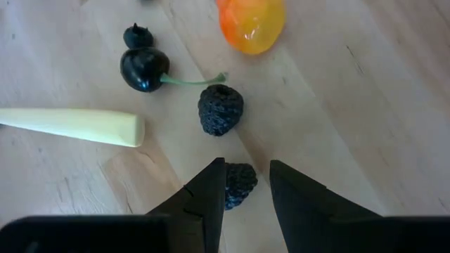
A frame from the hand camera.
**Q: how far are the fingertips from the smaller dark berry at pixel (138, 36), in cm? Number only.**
9.3

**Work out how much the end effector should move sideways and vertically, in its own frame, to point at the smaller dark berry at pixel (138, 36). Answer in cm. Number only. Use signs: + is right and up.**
(-5.9, +6.1)

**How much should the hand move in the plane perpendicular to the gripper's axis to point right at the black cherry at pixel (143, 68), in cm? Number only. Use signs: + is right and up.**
(-5.3, +4.5)

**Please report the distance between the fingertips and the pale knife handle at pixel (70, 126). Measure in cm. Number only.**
10.8

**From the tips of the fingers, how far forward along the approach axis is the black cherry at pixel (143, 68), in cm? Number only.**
2.4

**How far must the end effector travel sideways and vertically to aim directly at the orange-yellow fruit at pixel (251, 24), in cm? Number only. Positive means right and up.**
(+0.1, +6.4)

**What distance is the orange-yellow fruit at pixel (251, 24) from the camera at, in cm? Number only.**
10.0

